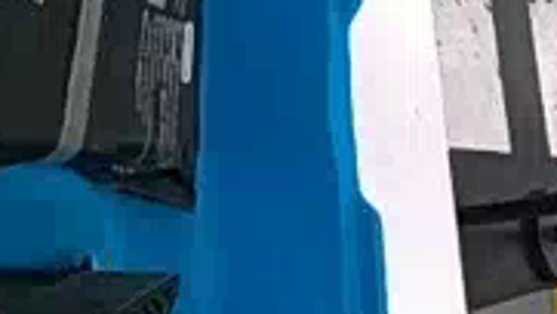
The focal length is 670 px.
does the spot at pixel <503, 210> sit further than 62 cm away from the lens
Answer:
yes
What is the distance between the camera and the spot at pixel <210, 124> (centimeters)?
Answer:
It's 29 cm away.
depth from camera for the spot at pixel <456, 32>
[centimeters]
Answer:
Its depth is about 197 cm.
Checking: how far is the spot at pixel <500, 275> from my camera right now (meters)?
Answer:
The spot at pixel <500, 275> sits about 1.93 m away.
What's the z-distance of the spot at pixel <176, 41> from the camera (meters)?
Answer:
It's roughly 0.26 m from the lens.
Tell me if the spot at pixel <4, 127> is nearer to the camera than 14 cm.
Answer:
no
